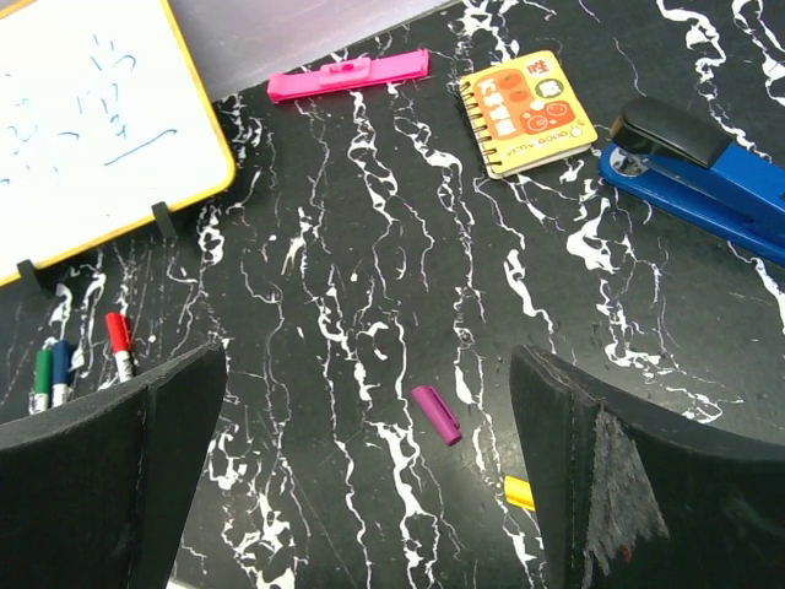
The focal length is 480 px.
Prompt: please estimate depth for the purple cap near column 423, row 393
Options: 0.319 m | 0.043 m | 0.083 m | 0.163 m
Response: 0.319 m

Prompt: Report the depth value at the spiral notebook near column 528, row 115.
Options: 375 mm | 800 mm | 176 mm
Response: 375 mm

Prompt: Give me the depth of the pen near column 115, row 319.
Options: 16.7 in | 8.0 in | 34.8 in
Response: 16.7 in

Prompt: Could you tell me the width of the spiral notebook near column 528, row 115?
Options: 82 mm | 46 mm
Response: 82 mm

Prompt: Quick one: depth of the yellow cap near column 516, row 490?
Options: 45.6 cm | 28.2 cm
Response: 28.2 cm

